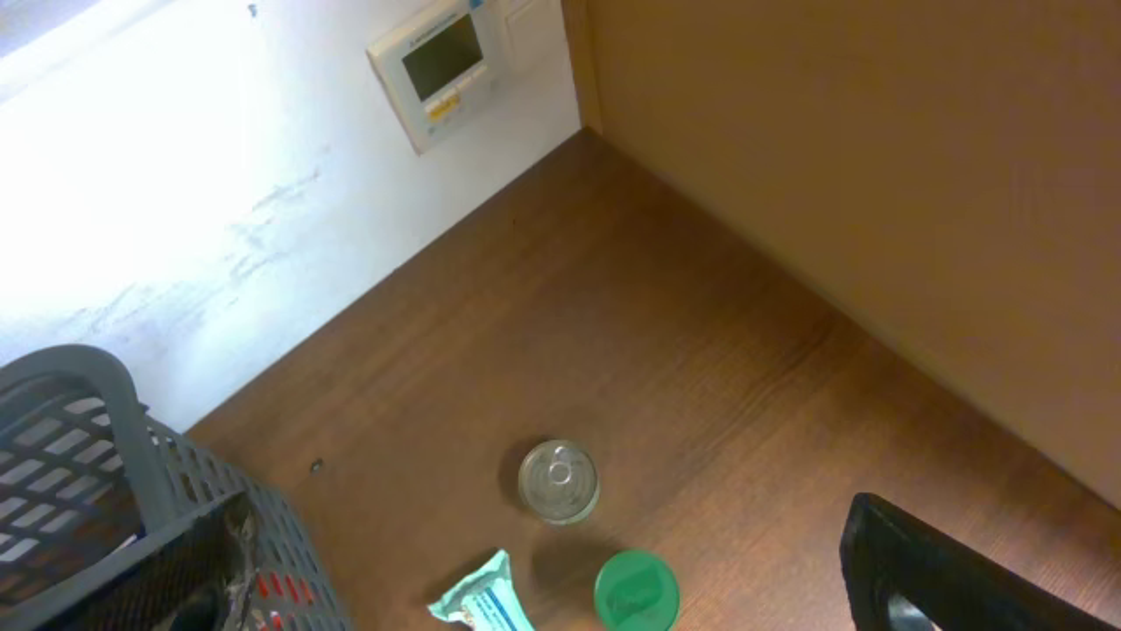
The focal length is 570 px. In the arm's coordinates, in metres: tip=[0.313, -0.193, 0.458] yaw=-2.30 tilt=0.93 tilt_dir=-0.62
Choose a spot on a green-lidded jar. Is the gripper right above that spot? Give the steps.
Green-lidded jar: at (636, 581)
Going straight down, the gripper lands at: (626, 598)
Error right in the picture ≈ 0.008 m
Error up in the picture ≈ 0.012 m
Picture right, in the arm's axes = (cos(yaw), sin(yaw)) = (cos(-2.30), sin(-2.30)) = (-0.666, -0.746)
Picture up, in the arm's axes = (-sin(yaw), cos(yaw)) = (0.746, -0.666)
Move = error right · picture right + error up · picture up = 0.008 · (-0.666, -0.746) + 0.012 · (0.746, -0.666) = (0.004, -0.014) m
New position = tip + move = (0.313, -0.193) + (0.004, -0.014) = (0.317, -0.207) m
Distance to move = √(0.004² + (-0.014)²) = 0.015 m
Lined up (within 0.02 m)? 0.015 < 0.02, so yes
